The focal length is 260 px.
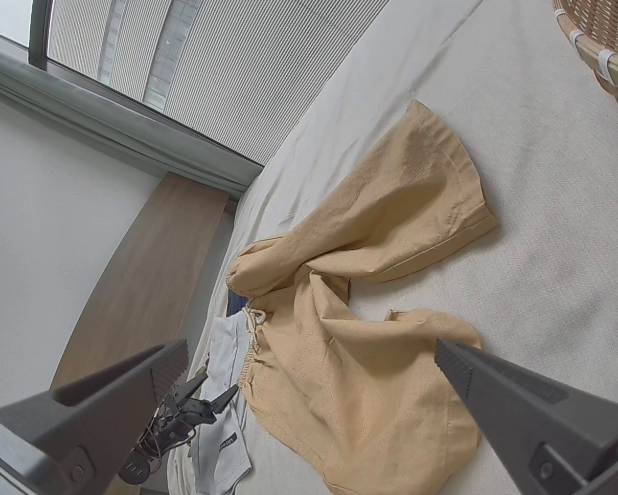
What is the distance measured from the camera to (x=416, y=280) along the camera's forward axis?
0.247 metres

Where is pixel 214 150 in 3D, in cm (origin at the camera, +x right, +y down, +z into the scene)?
(-50.3, -50.3, 129.6)

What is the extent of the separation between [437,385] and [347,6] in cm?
126.9

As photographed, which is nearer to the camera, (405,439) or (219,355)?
(405,439)

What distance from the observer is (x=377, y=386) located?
0.771 ft

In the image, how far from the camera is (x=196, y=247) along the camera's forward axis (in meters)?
1.236

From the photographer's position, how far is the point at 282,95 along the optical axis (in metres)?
1.156

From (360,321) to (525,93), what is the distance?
26.5 cm

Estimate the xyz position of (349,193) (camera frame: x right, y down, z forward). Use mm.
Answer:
(50, -64, 313)

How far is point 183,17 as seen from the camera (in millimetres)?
858

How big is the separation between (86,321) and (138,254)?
1.208ft

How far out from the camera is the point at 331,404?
0.803ft

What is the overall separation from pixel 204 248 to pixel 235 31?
3.389ft

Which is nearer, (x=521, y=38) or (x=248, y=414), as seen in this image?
(x=521, y=38)

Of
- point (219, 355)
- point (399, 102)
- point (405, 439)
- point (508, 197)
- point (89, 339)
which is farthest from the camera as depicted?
point (89, 339)

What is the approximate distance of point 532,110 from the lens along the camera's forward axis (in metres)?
0.170

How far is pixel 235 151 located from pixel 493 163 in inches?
55.91

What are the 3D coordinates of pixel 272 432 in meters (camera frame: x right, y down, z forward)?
(-0.053, 0.275, 0.353)

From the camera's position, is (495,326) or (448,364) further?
(495,326)

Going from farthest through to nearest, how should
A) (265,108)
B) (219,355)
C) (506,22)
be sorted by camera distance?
(265,108), (219,355), (506,22)

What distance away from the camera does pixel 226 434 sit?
44.4 cm

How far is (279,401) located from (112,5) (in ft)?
5.563

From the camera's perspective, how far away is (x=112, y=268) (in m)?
0.979
